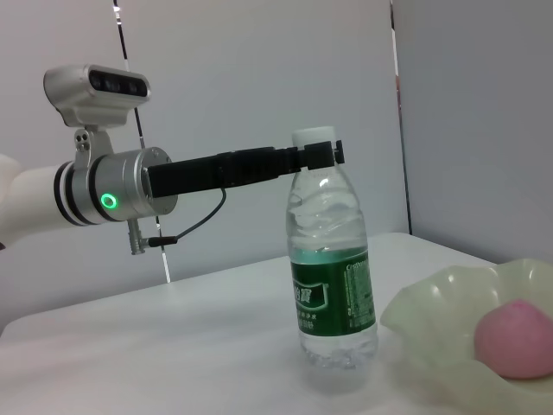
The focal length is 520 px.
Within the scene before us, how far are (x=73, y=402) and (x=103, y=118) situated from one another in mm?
249

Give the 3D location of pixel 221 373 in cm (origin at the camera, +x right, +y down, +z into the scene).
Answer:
(-5.5, 15.0, 47.7)

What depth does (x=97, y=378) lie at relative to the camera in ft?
1.641

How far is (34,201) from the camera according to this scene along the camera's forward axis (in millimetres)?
416

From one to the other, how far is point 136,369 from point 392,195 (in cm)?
51.1

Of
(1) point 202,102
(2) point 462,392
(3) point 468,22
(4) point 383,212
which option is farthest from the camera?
(4) point 383,212

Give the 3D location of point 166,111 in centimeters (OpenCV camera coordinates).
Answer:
(-16.3, -13.7, 73.6)

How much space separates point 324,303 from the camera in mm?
383

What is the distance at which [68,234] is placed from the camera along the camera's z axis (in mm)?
726

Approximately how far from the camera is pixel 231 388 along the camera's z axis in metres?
0.449

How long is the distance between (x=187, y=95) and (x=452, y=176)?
1.282 ft

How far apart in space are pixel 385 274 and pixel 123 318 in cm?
33.4

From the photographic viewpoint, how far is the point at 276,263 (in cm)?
79.0

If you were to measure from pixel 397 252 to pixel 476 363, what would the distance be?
44.7cm

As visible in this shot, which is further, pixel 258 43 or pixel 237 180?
pixel 258 43

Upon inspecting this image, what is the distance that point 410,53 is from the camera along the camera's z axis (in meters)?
0.780

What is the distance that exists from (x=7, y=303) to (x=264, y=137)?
0.422m

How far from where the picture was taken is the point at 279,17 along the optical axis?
0.758 m

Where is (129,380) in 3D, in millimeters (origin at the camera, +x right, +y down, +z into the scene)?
(-141, 159, 486)

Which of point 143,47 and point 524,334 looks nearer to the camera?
point 524,334

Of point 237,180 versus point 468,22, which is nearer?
point 237,180

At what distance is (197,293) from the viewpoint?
702mm

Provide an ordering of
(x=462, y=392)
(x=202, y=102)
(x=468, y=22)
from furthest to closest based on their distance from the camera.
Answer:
(x=202, y=102)
(x=468, y=22)
(x=462, y=392)
